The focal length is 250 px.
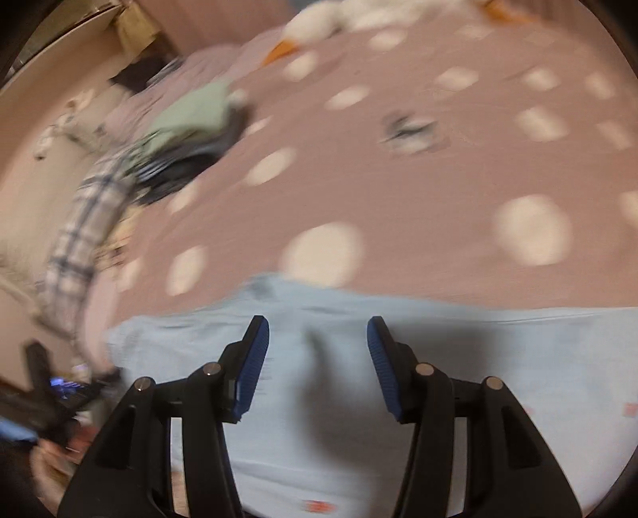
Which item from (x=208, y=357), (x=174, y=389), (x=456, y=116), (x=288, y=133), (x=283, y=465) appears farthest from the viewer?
(x=288, y=133)

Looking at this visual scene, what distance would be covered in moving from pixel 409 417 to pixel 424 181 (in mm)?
206

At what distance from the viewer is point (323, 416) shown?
0.479ft

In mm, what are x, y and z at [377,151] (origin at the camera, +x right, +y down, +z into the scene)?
(66, -125, 256)

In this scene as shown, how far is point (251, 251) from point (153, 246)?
0.254m

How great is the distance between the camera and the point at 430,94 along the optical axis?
277mm

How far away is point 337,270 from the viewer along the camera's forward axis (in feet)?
0.661

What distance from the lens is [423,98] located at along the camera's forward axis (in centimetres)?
28.0

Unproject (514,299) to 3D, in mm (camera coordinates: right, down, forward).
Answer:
(137, 28, 131)

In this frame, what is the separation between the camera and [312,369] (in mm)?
166

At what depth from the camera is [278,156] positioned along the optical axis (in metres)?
0.331

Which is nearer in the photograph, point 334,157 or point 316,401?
point 316,401

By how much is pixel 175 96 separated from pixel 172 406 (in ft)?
3.488

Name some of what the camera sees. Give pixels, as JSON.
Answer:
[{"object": "pants", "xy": [532, 358]}]

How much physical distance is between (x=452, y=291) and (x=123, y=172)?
59.7 cm

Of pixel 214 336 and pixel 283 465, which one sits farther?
pixel 214 336

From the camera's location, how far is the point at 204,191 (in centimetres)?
37.1

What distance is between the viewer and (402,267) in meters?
0.181
